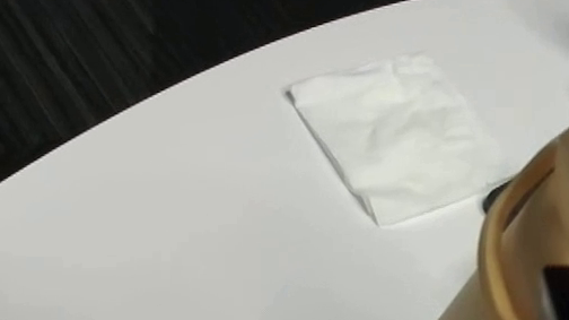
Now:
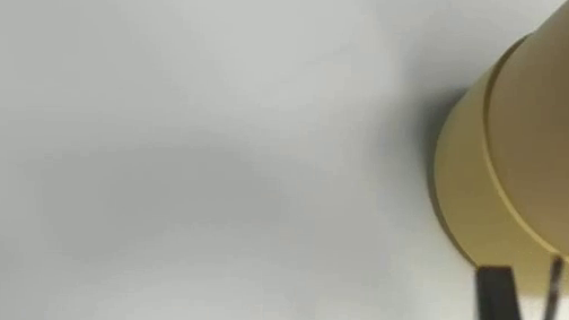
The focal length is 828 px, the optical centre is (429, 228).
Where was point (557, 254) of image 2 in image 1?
out of view
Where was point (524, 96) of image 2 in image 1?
out of view
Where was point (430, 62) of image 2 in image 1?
out of view
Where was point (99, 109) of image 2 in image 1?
out of view
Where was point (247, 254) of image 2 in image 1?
out of view
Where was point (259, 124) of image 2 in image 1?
out of view
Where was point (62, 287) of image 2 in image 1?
out of view
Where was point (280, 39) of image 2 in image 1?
out of view
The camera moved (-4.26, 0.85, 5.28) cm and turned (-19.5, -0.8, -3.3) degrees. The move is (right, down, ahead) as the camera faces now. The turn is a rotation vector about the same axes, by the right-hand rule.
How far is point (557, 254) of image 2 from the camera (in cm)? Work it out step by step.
Same point in image 1: out of view, so can't triangulate
Estimated depth: about 27.5 cm
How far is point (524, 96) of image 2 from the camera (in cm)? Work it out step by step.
Same point in image 1: out of view, so can't triangulate
Estimated depth: about 25.6 cm
